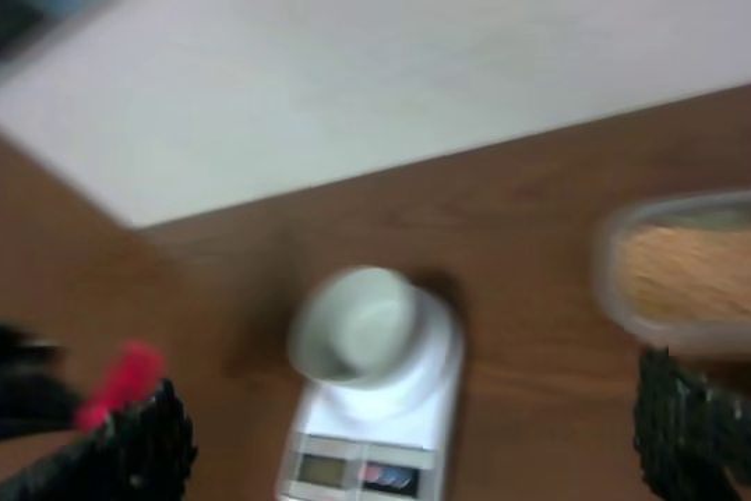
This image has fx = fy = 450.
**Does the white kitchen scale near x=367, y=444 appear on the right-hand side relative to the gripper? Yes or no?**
No

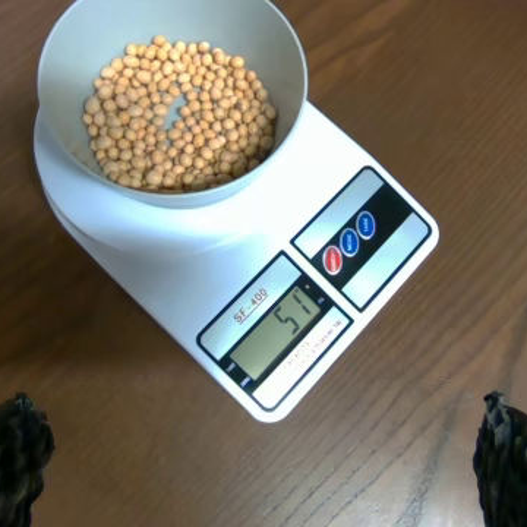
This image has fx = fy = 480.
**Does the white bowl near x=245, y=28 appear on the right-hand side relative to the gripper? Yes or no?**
No

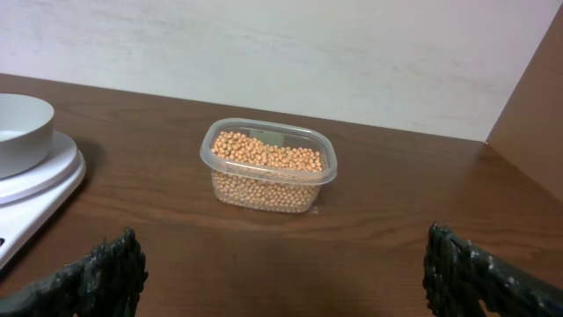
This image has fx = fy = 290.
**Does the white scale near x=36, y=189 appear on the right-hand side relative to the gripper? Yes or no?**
No

